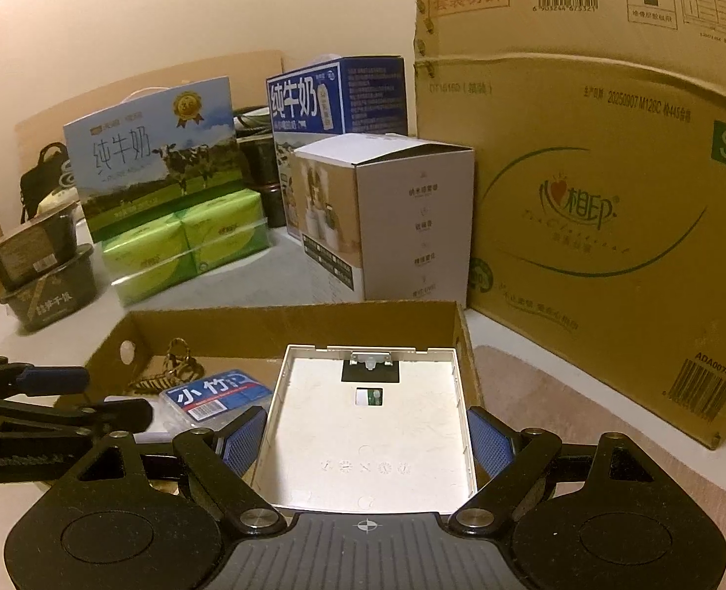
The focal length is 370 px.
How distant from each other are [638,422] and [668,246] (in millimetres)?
153

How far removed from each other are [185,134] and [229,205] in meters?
0.139

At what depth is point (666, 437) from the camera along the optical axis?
0.716 ft

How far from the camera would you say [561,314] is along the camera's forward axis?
30.6 centimetres

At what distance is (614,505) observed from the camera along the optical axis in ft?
0.159

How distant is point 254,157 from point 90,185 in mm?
289

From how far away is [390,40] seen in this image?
104.0cm

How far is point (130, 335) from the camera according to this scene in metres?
0.332

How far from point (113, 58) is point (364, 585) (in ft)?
6.055

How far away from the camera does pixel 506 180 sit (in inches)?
12.00

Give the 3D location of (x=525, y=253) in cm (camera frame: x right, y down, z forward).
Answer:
(15.1, -4.1, 31.9)

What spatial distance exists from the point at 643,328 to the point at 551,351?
0.108 m

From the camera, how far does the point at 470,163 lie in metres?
0.319

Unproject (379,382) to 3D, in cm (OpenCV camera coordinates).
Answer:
(0.7, 3.7, 15.3)

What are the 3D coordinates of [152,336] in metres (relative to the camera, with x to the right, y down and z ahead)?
(-0.227, 0.041, 0.349)

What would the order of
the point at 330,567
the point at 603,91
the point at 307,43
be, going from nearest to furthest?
the point at 330,567
the point at 603,91
the point at 307,43

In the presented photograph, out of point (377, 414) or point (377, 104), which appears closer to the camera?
point (377, 414)

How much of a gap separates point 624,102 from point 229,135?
535 mm

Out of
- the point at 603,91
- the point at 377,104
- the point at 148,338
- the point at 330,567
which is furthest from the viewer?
the point at 377,104

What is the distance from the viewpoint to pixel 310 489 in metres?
0.114

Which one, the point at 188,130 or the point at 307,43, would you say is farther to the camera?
the point at 307,43

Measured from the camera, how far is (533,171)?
277 millimetres

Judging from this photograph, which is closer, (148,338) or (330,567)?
(330,567)
